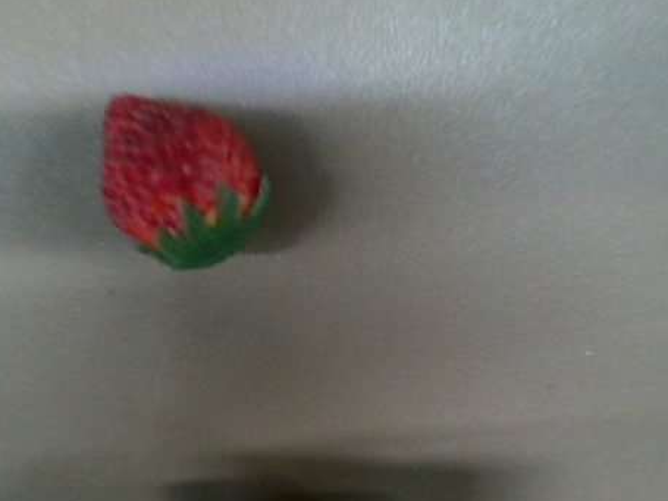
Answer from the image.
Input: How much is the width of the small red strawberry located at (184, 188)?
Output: 0.030 m
